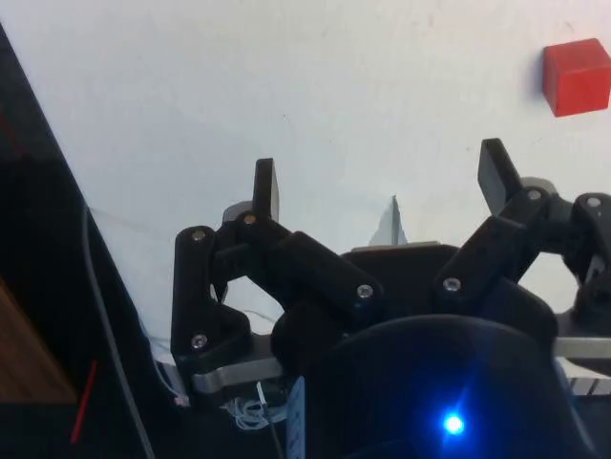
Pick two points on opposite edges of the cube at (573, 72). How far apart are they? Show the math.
Physical span ≈ 6.7 cm
Opposite edges: (568, 42), (580, 112)
Span in pixels = sqrt((580 - 568)^2 + (112 - 42)^2) = 71 px
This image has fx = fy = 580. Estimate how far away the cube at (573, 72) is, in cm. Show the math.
Depth = focal length * physical span / span in pixels = 580 * 6.7 / 71 = 54.7 cm
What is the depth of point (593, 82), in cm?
53.1
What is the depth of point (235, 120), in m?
0.63
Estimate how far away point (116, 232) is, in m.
0.76
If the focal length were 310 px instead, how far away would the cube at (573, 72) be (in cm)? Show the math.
Depth = focal length * physical span / span in pixels = 310 * 6.7 / 71 = 29.3 cm
